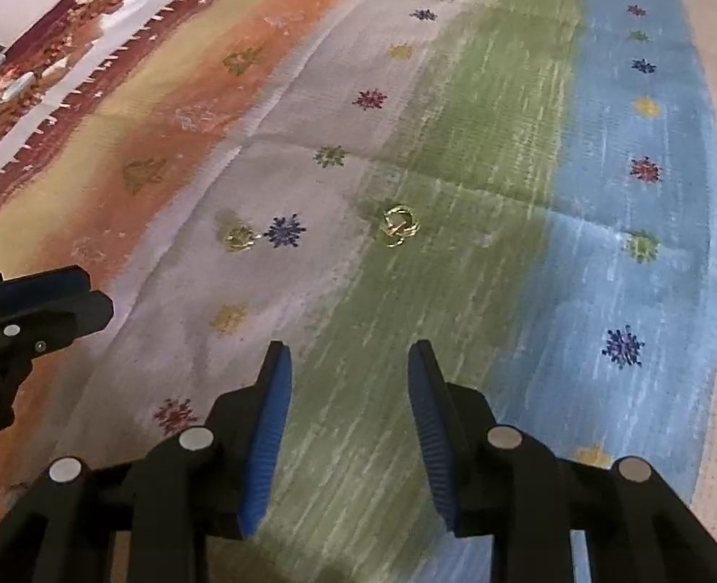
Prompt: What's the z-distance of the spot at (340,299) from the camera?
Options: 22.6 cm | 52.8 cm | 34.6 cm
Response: 22.6 cm

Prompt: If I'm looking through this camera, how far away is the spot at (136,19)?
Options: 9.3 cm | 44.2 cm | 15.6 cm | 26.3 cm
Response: 44.2 cm

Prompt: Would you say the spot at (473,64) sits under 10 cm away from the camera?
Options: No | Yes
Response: No

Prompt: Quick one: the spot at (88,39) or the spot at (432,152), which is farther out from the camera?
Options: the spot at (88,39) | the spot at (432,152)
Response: the spot at (88,39)

